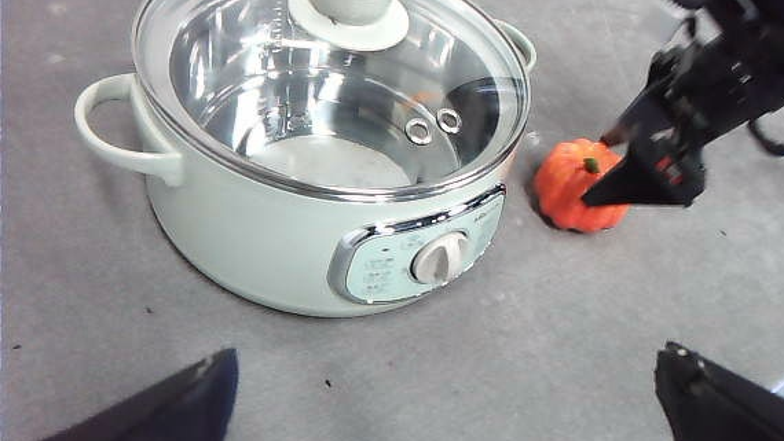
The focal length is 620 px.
Question: If I add a logo on one half, which half makes it overlap the pumpkin, right or left?
Answer: Right.

Question: Is nudging the pumpkin to the left in the camera frame the way to close the gap between it and the gripper?
Answer: Yes.

Question: Which is nearer to bumping into the top border of the picture: the pumpkin or the knob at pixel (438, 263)?
Answer: The pumpkin.

